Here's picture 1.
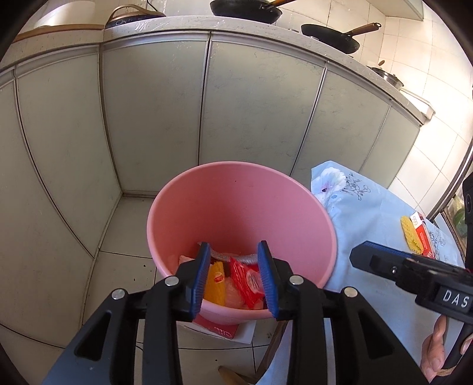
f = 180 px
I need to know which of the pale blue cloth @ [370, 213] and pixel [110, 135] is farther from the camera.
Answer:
pixel [110, 135]
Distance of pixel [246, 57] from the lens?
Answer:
around 0.432 m
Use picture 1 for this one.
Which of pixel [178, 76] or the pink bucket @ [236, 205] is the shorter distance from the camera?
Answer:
the pink bucket @ [236, 205]
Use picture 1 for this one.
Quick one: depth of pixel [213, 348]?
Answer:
around 0.431 m
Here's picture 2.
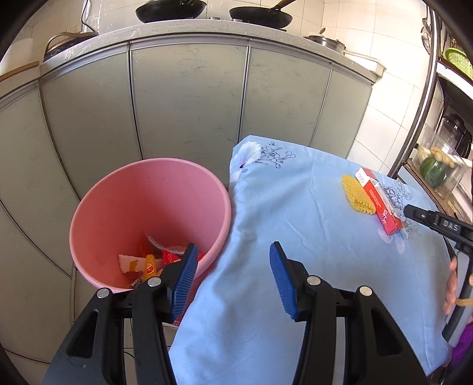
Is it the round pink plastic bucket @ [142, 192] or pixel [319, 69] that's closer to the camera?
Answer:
the round pink plastic bucket @ [142, 192]
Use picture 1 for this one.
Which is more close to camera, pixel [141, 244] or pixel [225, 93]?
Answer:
pixel [225, 93]
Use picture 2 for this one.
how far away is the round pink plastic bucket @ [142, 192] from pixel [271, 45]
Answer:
around 0.631 m
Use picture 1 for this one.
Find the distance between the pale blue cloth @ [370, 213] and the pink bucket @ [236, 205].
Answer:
around 0.242 m
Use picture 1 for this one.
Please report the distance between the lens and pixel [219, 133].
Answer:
around 0.618 m
